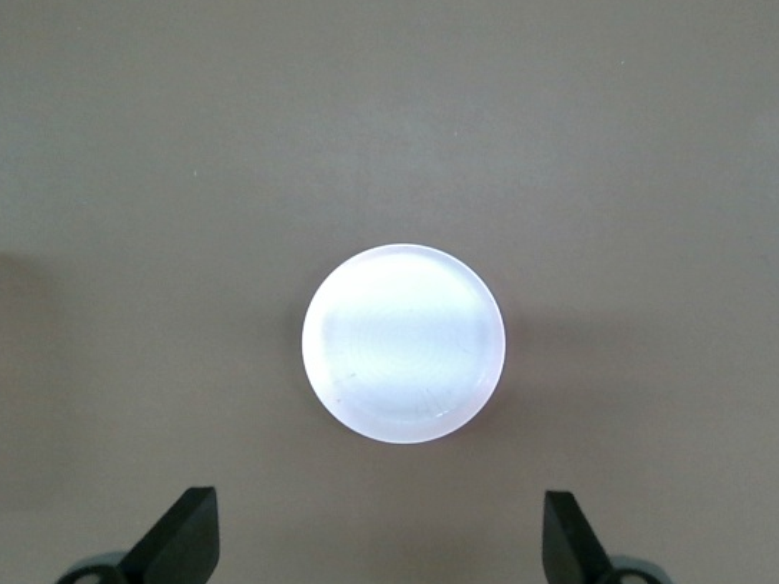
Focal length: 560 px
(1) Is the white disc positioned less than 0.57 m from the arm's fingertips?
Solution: yes
